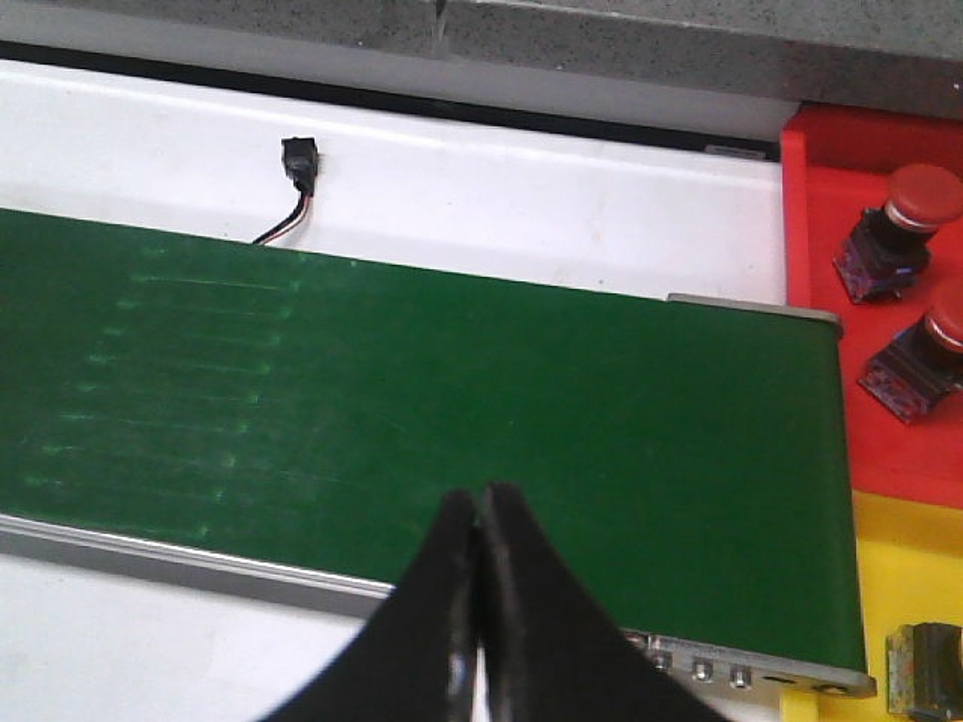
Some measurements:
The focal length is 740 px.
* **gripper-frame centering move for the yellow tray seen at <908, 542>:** right by 7.6 inches, then down by 5.3 inches
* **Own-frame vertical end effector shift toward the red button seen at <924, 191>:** up
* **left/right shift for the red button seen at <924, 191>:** right by 8.3 inches
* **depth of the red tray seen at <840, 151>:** 18.0 inches
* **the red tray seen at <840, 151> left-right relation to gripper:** right
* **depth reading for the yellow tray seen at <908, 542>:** 13.5 inches
